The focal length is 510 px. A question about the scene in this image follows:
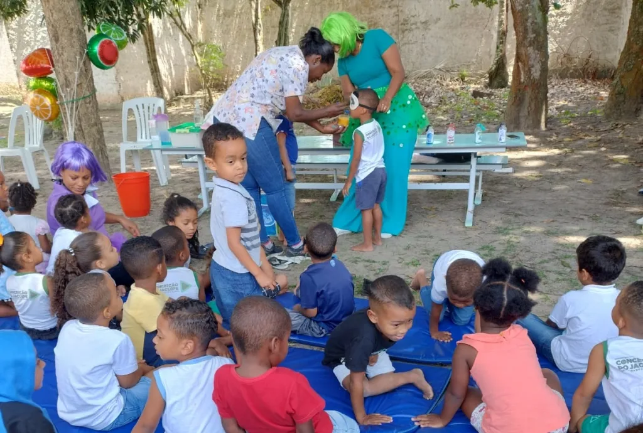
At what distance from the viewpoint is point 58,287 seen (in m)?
2.65

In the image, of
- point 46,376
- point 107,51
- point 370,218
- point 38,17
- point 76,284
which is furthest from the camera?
point 38,17

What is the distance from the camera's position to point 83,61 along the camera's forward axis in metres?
5.68

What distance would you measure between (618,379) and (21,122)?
1123 centimetres

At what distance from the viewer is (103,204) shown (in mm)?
5590

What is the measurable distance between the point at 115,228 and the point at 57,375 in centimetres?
302

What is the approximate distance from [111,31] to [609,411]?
20.2ft

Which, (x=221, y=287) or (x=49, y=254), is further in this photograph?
(x=49, y=254)

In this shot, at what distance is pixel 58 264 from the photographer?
105 inches

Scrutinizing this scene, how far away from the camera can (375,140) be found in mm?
4035

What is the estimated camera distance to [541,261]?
3.77 m

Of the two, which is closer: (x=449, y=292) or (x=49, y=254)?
(x=449, y=292)

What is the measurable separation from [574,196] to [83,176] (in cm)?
446

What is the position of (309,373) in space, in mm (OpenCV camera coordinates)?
(-61, 827, 2680)

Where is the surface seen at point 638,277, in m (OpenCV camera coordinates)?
(2.14, 0.41, 3.42)

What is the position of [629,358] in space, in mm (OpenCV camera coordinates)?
(1120, 517, 1847)

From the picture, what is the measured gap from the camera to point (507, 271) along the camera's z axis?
7.15 ft

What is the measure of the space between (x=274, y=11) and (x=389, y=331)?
11.0 m

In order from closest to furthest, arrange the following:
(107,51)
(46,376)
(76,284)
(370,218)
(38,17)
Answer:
(76,284) → (46,376) → (370,218) → (107,51) → (38,17)

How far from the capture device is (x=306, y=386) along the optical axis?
1.79 metres

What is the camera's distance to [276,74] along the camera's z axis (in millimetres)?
3445

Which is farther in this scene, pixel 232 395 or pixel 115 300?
pixel 115 300

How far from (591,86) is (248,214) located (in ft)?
30.4
